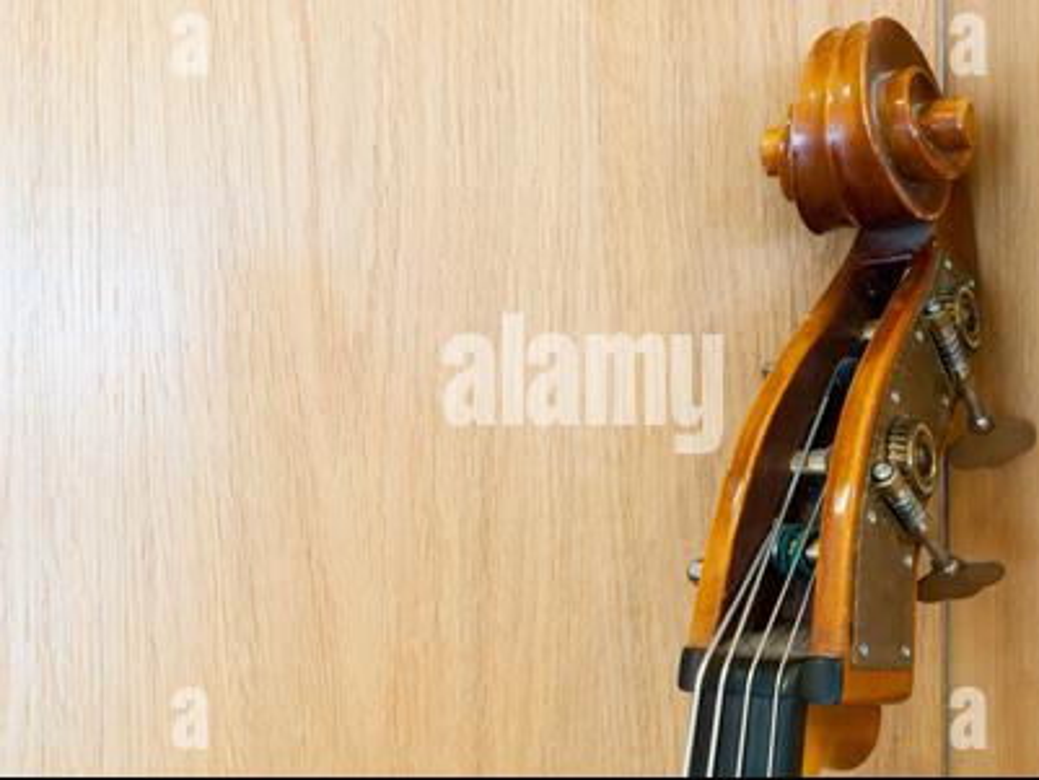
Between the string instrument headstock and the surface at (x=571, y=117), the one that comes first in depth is the string instrument headstock.
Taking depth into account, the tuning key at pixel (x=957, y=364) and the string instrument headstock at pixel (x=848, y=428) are 0.13 m apart.
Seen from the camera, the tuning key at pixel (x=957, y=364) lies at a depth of 1.46 m.
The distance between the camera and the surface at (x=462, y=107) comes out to 1.66 m.
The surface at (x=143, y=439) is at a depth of 1.67 m.
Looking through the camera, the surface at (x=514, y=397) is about 1.67 m away.
